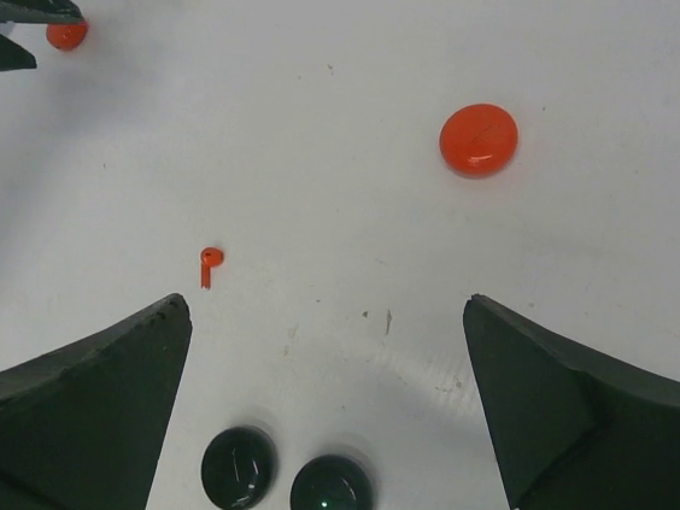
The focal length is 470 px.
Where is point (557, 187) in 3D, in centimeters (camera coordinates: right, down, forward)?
(13.4, -4.2, 29.0)

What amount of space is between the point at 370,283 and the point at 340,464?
0.368 feet

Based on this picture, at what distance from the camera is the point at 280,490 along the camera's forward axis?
0.957 feet

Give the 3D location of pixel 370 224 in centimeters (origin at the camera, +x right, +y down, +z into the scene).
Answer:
(2.1, -2.1, 32.6)

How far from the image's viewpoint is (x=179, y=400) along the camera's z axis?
33.6cm

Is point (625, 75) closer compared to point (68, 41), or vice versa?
point (625, 75)

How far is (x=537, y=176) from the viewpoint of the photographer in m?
0.297

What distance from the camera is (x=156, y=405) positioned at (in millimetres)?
121

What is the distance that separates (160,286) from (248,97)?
0.581 ft

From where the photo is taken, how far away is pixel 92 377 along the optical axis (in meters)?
0.088

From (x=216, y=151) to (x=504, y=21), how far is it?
0.247 metres

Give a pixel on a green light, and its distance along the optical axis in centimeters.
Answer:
(330, 496), 26.1 centimeters

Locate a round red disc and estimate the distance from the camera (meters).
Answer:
(479, 139), 0.298 meters

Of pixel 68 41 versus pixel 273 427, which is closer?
pixel 273 427

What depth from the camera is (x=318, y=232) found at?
1.111 ft

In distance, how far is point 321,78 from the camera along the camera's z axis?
38.2 cm

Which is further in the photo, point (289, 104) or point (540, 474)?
point (289, 104)

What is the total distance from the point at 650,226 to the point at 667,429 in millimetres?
246

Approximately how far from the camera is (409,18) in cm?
37.0
